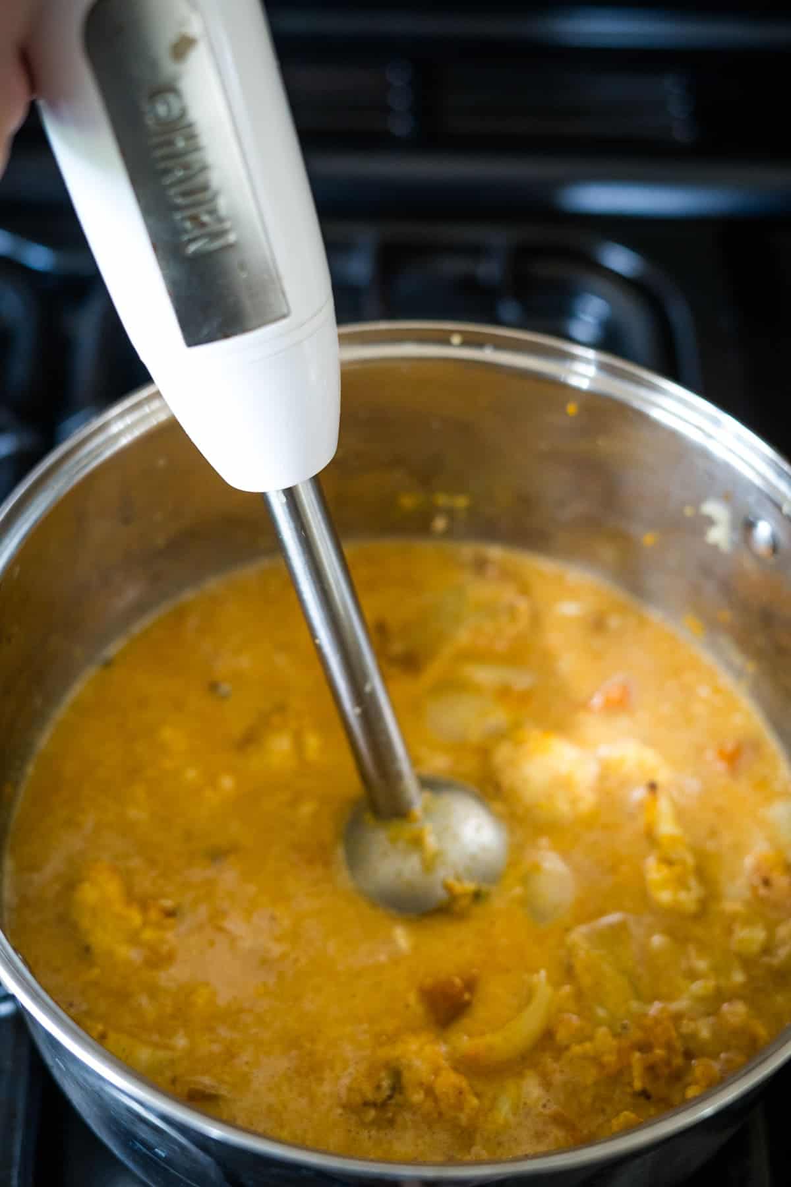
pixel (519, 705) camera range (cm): 82.6
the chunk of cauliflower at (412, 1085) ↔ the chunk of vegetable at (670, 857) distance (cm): 14.5
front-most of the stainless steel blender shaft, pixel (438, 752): stainless steel blender shaft
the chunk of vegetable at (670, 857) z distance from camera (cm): 75.1
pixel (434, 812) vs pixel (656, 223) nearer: pixel (434, 812)
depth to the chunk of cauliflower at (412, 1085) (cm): 67.5
